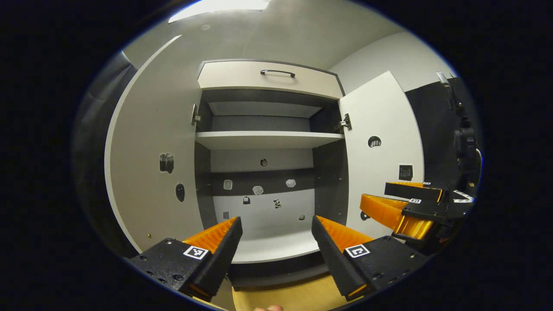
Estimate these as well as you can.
[INFO] deeper of the shoe cabinet seen at 263,138 and pixel 270,202: Pixel 270,202.
[INFO] the shoe cabinet seen at 263,138 ↔ pixel 270,202 distance: 38.1 cm.
[INFO] pixel 274,218 / pixel 205,235 distance: 60.0 cm.
[INFO] extra camera distance pixel 274,218 compared to pixel 367,147: 28.4 cm.
[INFO] less depth (pixel 257,143 vs pixel 205,235): Pixel 205,235.
[INFO] line length pixel 292,201 to pixel 257,143: 38.0 cm.
[INFO] pixel 367,147 to pixel 256,166 straight line: 46.2 cm.
[INFO] depth of pixel 256,166: 62.6 cm.
